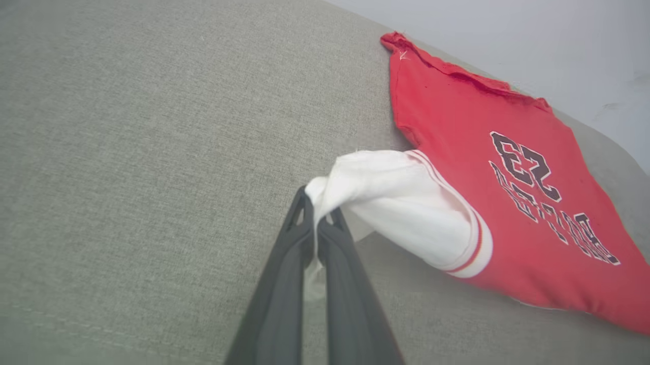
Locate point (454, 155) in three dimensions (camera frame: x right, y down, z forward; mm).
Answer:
(132, -19, 250)

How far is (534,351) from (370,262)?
0.548 feet

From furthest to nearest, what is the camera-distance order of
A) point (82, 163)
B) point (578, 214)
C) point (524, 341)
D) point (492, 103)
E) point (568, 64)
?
point (568, 64) > point (492, 103) > point (578, 214) > point (524, 341) > point (82, 163)

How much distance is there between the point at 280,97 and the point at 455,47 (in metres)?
0.575

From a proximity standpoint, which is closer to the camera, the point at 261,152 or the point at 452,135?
the point at 261,152

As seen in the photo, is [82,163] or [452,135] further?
[452,135]

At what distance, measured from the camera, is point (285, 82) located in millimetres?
247

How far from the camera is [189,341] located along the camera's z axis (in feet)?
0.464

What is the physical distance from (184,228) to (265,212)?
0.053m

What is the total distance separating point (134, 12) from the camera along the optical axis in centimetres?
24.8

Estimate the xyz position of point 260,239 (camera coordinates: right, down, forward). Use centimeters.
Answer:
(-4.4, 4.5, 17.4)

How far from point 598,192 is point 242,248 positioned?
457 millimetres

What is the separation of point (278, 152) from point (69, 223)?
14.1 centimetres

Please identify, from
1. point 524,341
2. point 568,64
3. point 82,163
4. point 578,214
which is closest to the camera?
point 82,163

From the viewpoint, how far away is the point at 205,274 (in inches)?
6.19

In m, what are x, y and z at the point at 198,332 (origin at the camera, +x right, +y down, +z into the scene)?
(-0.075, 0.095, 0.145)

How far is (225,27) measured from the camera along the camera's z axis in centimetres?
27.1

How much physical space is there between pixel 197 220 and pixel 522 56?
790 mm

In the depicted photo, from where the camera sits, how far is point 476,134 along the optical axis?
0.293 metres

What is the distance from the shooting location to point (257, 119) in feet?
0.703

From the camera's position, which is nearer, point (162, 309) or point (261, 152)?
point (162, 309)

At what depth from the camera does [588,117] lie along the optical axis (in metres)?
0.690

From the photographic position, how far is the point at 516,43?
0.577m
